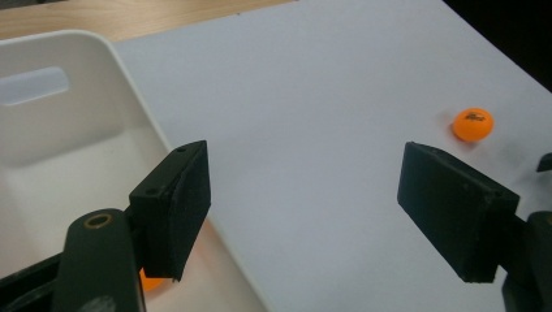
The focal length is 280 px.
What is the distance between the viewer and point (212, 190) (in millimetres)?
245

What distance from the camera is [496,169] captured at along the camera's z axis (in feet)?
1.13

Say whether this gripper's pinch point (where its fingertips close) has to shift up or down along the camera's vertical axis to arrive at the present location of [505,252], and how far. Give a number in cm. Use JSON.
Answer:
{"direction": "down", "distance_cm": 2.2}

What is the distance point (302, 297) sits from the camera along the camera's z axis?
0.725ft

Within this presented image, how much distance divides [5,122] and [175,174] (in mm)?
186

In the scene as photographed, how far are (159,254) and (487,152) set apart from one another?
16.19 inches

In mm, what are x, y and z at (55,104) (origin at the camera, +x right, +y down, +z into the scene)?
(-152, -36, 193)

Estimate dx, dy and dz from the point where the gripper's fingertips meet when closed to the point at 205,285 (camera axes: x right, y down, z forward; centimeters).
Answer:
(-6.1, 9.1, 9.1)

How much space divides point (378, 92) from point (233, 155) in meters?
0.21

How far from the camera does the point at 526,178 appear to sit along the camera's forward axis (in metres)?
0.35

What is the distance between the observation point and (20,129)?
19.0 centimetres

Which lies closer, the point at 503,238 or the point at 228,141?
the point at 503,238

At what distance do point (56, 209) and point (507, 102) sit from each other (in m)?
0.56

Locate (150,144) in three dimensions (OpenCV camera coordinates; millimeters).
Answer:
(-109, -10, 245)

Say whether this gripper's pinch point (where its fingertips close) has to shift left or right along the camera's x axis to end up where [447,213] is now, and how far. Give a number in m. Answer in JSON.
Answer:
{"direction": "right", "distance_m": 0.038}

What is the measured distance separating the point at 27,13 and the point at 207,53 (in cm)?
20.0

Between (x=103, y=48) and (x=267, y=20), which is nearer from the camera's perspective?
(x=103, y=48)

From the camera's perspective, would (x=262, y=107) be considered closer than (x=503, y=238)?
No

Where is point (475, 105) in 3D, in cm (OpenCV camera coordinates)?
(28.0, -7.1, 39.3)

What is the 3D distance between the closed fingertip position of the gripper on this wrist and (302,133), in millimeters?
188

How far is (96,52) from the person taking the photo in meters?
0.18

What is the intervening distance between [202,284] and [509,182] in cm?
36.6

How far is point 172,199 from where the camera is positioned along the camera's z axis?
0.222 ft

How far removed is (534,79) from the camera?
461 mm

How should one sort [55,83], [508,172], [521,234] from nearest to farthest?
1. [521,234]
2. [55,83]
3. [508,172]

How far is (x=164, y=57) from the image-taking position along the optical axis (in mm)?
300

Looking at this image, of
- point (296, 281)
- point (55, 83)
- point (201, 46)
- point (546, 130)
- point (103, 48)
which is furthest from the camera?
point (546, 130)
